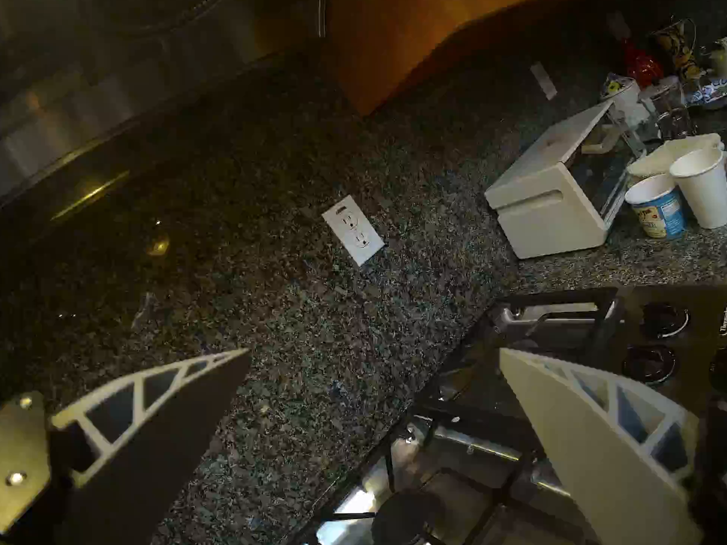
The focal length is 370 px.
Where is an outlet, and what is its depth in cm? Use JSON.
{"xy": [352, 229], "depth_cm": 64.9}
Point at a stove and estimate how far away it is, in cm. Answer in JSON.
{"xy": [471, 538], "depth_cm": 33.8}
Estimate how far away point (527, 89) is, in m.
0.97
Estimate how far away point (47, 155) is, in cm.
38.9
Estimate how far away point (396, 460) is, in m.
0.51
